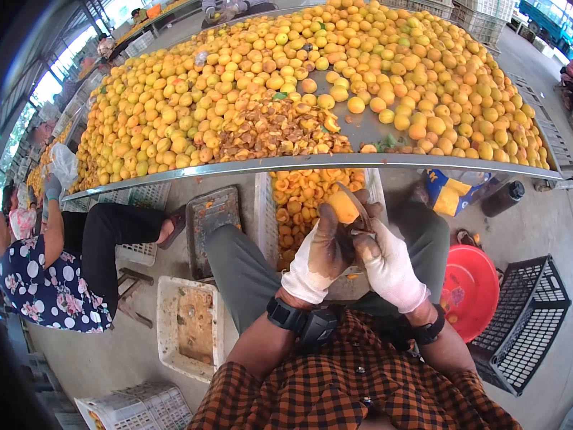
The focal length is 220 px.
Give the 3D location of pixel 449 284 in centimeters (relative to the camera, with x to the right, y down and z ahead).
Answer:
(66.5, 29.8, 69.7)

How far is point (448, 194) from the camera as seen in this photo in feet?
2.28

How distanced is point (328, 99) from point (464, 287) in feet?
2.96

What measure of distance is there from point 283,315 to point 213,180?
90.1 centimetres

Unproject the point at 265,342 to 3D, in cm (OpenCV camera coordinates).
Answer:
(-3.4, 17.7, 27.0)

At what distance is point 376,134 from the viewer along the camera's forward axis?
48.6cm

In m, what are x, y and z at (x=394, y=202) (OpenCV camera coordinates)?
(0.446, -0.054, 0.833)

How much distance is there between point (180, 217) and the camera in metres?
0.98

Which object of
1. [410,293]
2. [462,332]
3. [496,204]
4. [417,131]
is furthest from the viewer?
[496,204]

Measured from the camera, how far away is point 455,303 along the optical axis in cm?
65.6

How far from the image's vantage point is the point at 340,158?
1.394 ft

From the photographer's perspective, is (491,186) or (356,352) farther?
(491,186)

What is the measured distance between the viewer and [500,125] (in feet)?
1.15

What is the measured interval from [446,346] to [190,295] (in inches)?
38.86

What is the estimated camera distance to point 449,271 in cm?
70.4

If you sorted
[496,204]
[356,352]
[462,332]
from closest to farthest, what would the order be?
[356,352], [462,332], [496,204]

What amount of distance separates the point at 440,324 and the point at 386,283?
0.12m

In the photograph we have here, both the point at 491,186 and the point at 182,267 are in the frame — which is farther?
the point at 182,267

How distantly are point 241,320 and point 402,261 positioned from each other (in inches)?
13.71

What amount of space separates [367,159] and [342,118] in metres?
0.19

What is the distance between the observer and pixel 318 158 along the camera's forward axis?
43.1 centimetres

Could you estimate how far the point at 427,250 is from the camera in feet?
1.20

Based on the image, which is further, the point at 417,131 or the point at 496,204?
the point at 496,204
